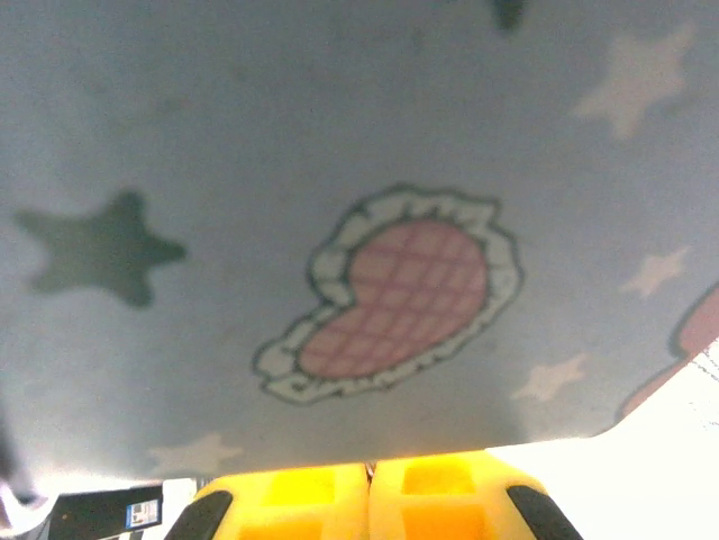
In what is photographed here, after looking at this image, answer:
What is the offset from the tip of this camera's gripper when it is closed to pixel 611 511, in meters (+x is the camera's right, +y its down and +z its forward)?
(0.067, 0.031, 0.026)

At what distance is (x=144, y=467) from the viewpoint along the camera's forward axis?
6.5 centimetres

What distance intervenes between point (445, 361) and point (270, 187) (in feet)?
0.103

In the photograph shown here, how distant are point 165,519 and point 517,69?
118.5cm

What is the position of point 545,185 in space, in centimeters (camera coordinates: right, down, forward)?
(2.0, -0.9, 4.7)

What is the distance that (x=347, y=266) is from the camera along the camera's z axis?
0.165ft

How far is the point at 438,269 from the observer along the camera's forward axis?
5.1 centimetres

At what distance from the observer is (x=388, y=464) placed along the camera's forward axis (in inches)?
2.72

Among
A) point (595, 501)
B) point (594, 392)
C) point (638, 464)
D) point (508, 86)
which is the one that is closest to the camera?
point (508, 86)

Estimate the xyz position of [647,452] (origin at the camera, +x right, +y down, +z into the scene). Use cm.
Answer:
(6.7, 4.3, 10.2)

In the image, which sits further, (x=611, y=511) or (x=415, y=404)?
(x=611, y=511)

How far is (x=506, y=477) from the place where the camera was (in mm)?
65

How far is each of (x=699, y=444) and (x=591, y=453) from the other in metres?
0.040

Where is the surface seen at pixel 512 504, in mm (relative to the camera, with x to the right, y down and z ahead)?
(20, 32, 59)

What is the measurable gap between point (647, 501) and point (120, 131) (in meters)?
0.131

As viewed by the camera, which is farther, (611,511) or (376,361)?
(611,511)

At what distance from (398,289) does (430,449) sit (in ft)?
0.095

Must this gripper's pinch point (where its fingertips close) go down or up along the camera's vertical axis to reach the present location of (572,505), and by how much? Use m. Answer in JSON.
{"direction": "down", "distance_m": 0.040}

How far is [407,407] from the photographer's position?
0.200 feet

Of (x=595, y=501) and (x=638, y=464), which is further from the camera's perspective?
(x=595, y=501)

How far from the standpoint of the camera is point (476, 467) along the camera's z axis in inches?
2.69

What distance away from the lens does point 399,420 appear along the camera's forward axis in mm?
62

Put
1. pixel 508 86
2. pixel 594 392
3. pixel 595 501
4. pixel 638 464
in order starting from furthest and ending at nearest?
pixel 595 501 > pixel 638 464 > pixel 594 392 > pixel 508 86

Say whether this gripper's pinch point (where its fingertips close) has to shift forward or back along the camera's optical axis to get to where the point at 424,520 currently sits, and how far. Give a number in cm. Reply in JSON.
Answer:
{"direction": "back", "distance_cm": 3.4}

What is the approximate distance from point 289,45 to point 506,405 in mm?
53

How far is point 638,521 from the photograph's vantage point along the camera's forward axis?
109 mm

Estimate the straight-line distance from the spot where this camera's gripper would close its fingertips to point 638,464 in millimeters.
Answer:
68
